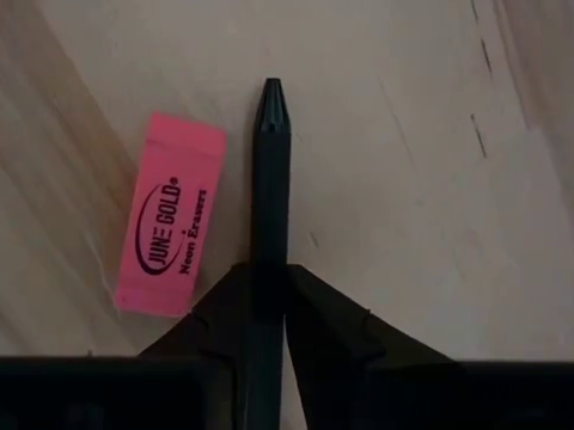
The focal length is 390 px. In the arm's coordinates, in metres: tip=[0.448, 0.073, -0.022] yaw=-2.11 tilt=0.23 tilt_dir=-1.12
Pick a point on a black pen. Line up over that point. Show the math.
Black pen: pixel (269, 157)
Going straight down, the gripper lands at: (274, 285)
Offset right in the picture ~ -0.005 m
Offset up in the picture ~ 0.037 m
Picture right, in the arm's axes = (cos(yaw), sin(yaw)) = (cos(-2.11), sin(-2.11)) = (-0.513, -0.858)
Picture up, in the arm's axes = (-sin(yaw), cos(yaw)) = (0.858, -0.513)
Move = offset right * picture right + offset up * picture up = -0.005 * (-0.513, -0.858) + 0.037 * (0.858, -0.513) = (0.034, -0.015) m
New position = tip + move = (0.448, 0.073) + (0.034, -0.015) = (0.482, 0.058) m
Length of the move = sqrt(0.034**2 + (-0.015)**2) = 0.037 m
Lined up before moving (within 0.02 m)? 0.037 >= 0.02, so no
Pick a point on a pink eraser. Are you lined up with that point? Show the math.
Pink eraser: pixel (171, 215)
Going straight down, the gripper lands at: (274, 285)
Offset right in the picture ~ -0.027 m
Offset up in the picture ~ 0.024 m
Picture right, in the arm's axes = (cos(yaw), sin(yaw)) = (cos(-2.11), sin(-2.11)) = (-0.513, -0.858)
Picture up, in the arm's axes = (-sin(yaw), cos(yaw)) = (0.858, -0.513)
Move = offset right * picture right + offset up * picture up = -0.027 * (-0.513, -0.858) + 0.024 * (0.858, -0.513) = (0.034, 0.011) m
New position = tip + move = (0.448, 0.073) + (0.034, 0.011) = (0.482, 0.084) m
Length of the move = sqrt(0.034**2 + 0.011**2) = 0.036 m
Lined up (within 0.02 m)? 0.036 >= 0.02, so no
